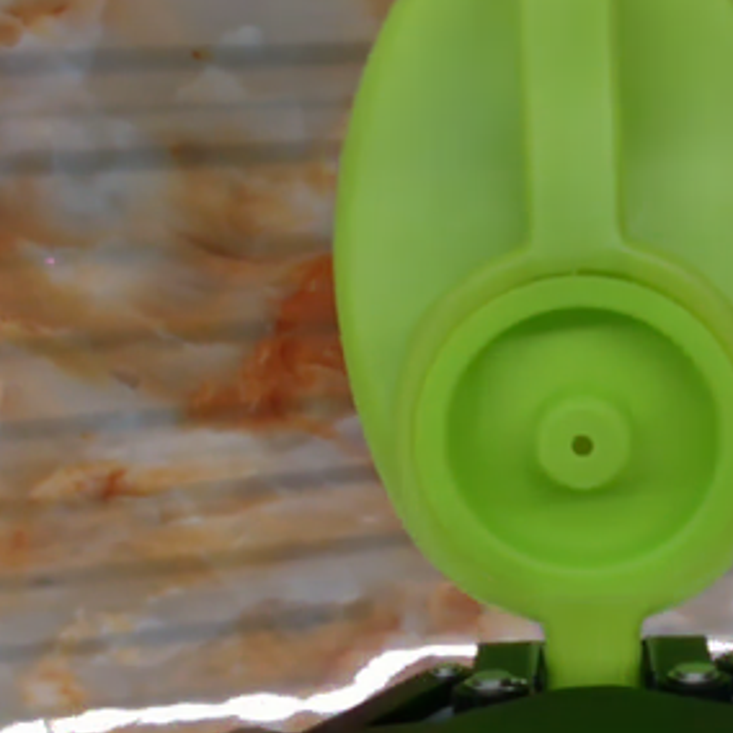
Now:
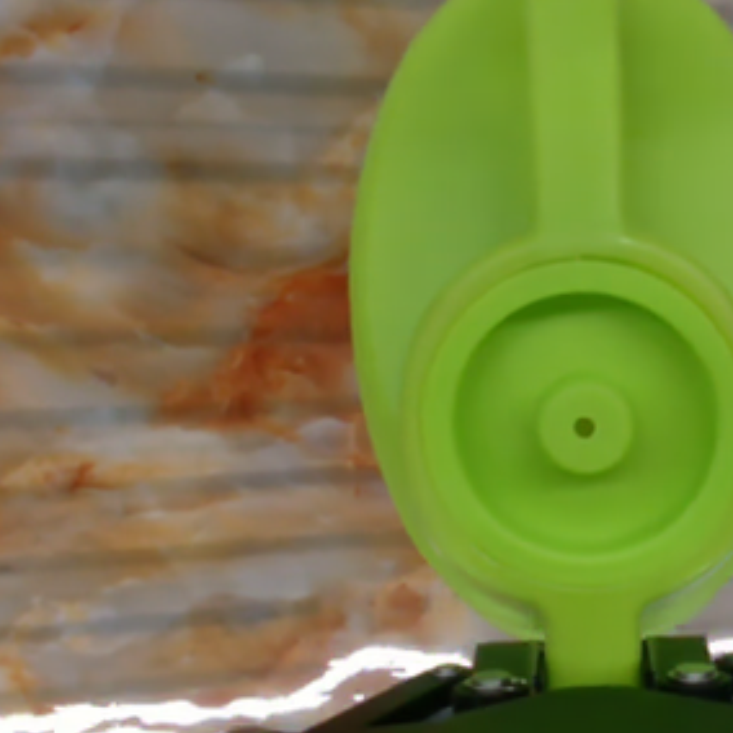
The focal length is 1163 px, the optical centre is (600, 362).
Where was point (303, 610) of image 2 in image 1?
[354, 613]
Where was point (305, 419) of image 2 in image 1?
[340, 414]
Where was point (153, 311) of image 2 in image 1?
[170, 307]
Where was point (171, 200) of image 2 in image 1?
[178, 188]
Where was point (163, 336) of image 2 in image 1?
[184, 334]
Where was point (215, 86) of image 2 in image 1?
[213, 62]
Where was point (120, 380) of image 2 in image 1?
[143, 382]
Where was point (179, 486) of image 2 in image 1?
[215, 490]
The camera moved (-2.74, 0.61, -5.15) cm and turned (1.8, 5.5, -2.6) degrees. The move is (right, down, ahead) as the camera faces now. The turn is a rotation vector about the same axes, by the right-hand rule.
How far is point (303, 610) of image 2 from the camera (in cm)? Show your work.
Same point in image 1: (354, 613)
Lens distortion: small
Without the rotation = (354, 613) rotated by (-1.8, -5.5, 2.6) degrees = (220, 644)
Parallax in x = 220 - 303 = -83 px
Pixels from centre = 220 - 600 = -380 px
Depth = (focal length * move right - pixels from centre * move ahead) / parallax = (1163 * (-2.74) - (-380) * (-5.15)) / (-83) = (-3186.62 - 1957) / (-83) = -5143.62 / (-83) = 62.0 cm
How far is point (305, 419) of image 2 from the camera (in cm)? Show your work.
Same point in image 1: (340, 414)
Lens distortion: small
Without the rotation = (340, 414) rotated by (-1.8, -5.5, 2.6) degrees = (216, 438)
Parallax in x = 216 - 305 = -89 px
Pixels from centre = 216 - 600 = -384 px
Depth = (focal length * move right - pixels from centre * move ahead) / parallax = (1163 * (-2.74) - (-384) * (-5.15)) / (-89) = (-3186.62 - 1977.6) / (-89) = -5164.22 / (-89) = 58.0 cm
